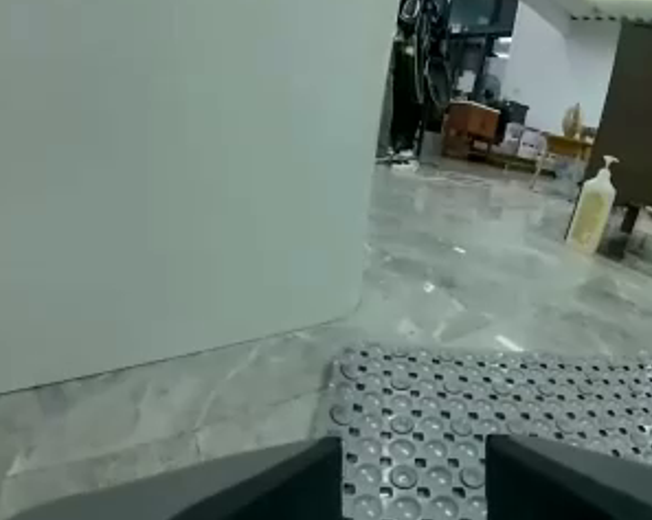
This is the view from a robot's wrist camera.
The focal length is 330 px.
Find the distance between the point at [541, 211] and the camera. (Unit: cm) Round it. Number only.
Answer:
133
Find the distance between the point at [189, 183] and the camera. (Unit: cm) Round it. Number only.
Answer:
31
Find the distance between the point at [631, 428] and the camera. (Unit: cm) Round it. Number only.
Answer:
22
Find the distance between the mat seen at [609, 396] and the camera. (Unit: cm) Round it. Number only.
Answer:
27
